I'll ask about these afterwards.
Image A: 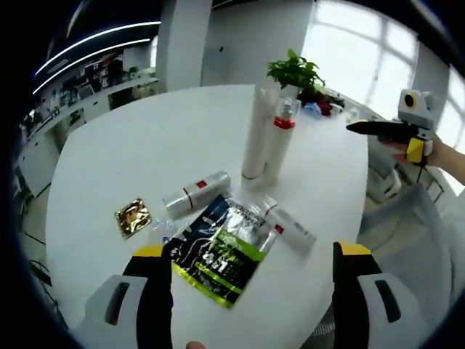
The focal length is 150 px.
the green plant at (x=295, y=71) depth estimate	31.0 inches
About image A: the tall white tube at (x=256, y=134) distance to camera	8.2 inches
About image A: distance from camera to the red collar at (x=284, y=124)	9.2 inches
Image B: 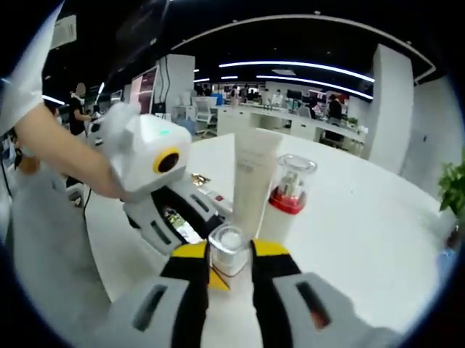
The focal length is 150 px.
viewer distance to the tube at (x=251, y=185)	7.1 inches
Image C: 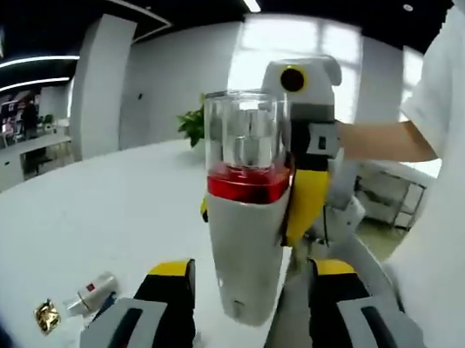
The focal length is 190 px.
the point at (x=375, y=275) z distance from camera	5.9 inches
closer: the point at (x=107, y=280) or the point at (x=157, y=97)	The point at (x=107, y=280)
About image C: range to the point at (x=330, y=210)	51.9 inches
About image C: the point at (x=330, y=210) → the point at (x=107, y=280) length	58.8 inches
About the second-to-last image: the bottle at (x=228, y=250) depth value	4.1 inches
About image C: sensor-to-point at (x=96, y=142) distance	85.6 inches
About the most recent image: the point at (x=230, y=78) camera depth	87.5 inches
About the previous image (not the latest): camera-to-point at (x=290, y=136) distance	39.1 inches
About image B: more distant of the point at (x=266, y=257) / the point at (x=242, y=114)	The point at (x=242, y=114)
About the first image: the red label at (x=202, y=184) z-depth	9.6 inches
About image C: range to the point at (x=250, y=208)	3.1 inches
